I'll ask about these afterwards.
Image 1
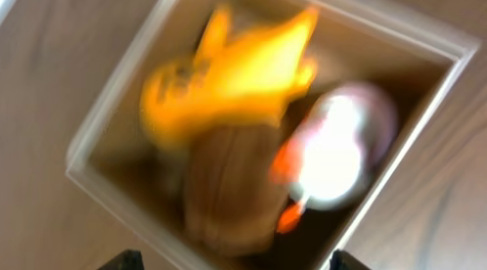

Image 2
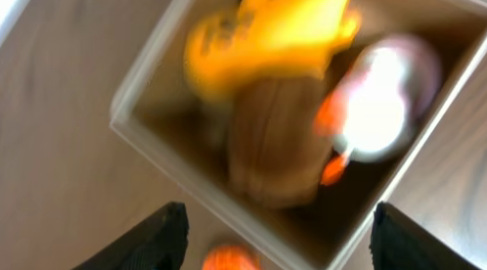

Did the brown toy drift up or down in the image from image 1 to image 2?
up
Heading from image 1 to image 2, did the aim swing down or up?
down
